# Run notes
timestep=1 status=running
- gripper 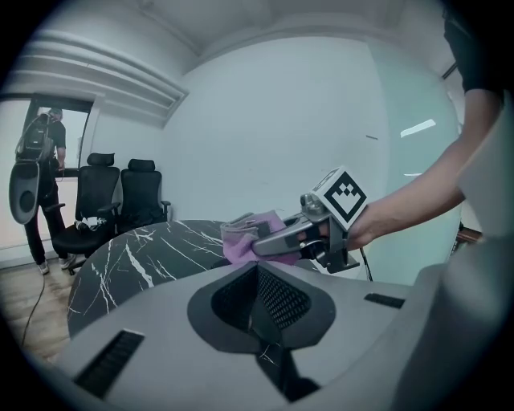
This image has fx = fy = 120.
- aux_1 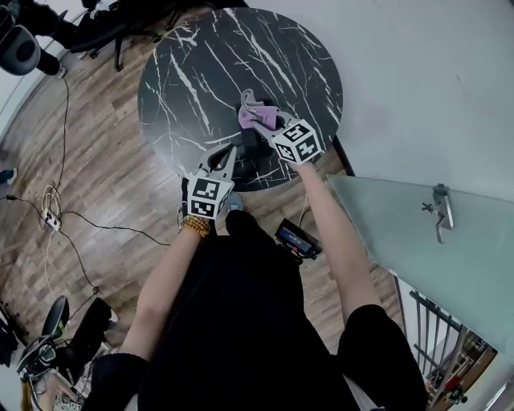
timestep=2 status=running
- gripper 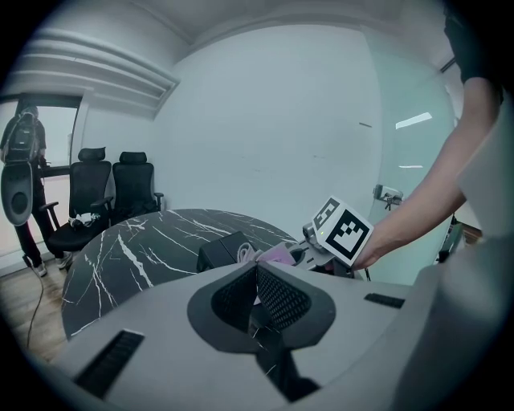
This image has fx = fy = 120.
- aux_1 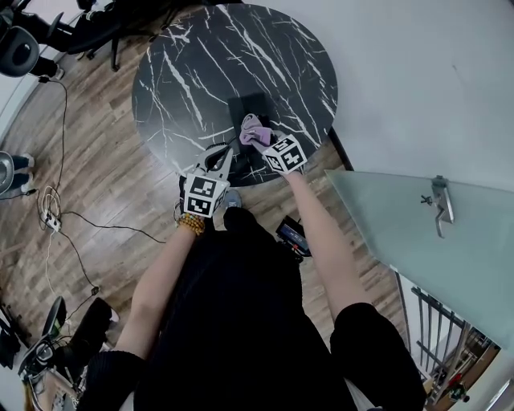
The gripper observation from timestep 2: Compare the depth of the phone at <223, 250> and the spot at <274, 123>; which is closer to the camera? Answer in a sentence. Comparing the phone at <223, 250> with the spot at <274, 123>, the nearer to the camera is the phone at <223, 250>.
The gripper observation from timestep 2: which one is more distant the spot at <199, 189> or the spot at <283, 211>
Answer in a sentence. Of the spot at <199, 189> and the spot at <283, 211>, the more distant from the viewpoint is the spot at <199, 189>.
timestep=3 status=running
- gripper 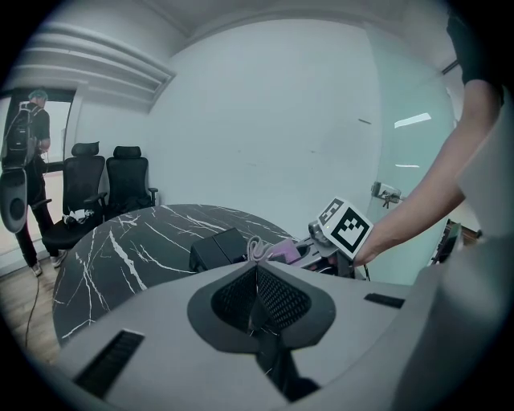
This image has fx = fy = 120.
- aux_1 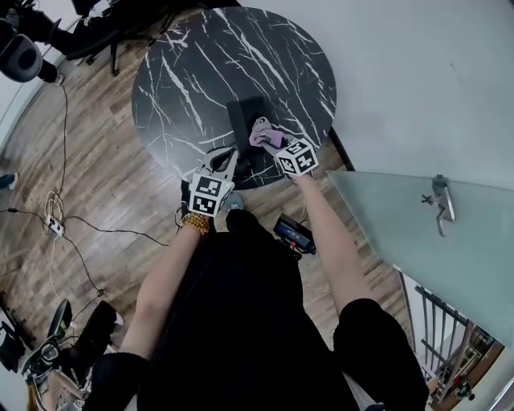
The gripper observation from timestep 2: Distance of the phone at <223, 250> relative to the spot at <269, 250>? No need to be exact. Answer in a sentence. The spot at <269, 250> and the phone at <223, 250> sit about 96 mm from each other.
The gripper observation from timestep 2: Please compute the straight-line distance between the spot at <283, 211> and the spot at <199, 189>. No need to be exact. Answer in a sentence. The distance of the spot at <283, 211> from the spot at <199, 189> is about 742 mm.
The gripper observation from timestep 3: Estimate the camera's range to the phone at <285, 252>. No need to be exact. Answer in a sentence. Relative to the camera, the phone at <285, 252> sits at a depth of 225 mm.
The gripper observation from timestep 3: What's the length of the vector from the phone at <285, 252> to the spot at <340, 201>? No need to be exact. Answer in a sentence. The phone at <285, 252> and the spot at <340, 201> sit about 139 mm from each other.
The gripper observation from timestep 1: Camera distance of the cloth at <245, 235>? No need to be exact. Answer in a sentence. The distance from the camera to the cloth at <245, 235> is 192 mm.
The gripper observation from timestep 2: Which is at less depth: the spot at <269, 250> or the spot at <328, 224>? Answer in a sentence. Measured from the camera, the closer of the spot at <269, 250> and the spot at <328, 224> is the spot at <328, 224>.
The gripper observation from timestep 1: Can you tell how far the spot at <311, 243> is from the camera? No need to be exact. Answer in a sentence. The camera depth at the spot at <311, 243> is 165 mm.
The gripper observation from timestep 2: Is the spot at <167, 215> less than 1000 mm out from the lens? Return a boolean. true
